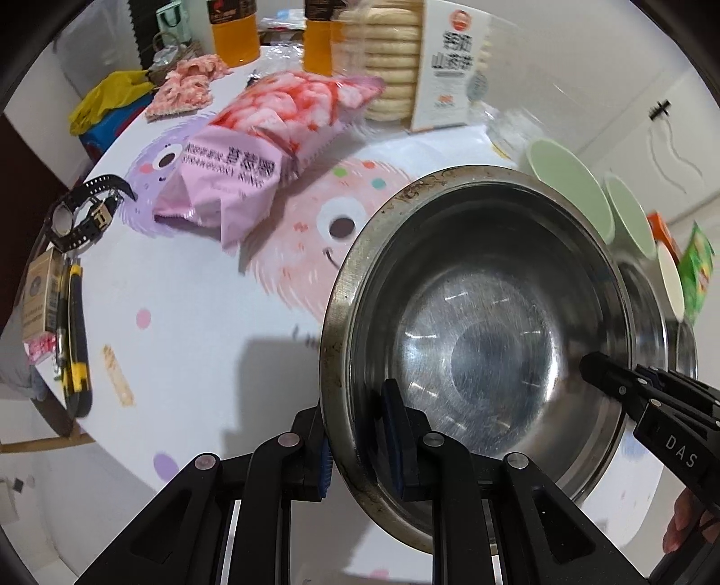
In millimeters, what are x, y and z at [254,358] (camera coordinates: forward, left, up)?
(175, 72, -29)

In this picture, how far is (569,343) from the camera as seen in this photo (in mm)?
146

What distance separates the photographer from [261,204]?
0.150 metres

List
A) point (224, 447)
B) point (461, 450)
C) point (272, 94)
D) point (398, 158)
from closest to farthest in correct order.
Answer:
point (461, 450) → point (272, 94) → point (224, 447) → point (398, 158)

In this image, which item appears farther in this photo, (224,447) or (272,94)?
(224,447)

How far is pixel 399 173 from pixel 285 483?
23.9cm

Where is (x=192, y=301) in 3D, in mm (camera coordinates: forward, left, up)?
(176, 124, 11)

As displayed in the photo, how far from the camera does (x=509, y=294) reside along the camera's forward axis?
153mm

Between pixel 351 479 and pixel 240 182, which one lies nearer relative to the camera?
pixel 351 479

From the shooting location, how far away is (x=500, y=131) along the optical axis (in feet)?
0.770

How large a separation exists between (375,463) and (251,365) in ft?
0.376

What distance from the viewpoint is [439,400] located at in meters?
0.140

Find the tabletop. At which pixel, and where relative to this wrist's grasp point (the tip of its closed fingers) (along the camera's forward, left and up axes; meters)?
[189,315], offset (0.044, 0.125, 0.035)

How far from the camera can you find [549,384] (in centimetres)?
14.8

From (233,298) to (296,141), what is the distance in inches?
4.52

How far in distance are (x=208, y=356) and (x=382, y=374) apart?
0.124m

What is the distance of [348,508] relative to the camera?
0.160 meters

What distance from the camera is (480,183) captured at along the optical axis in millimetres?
105
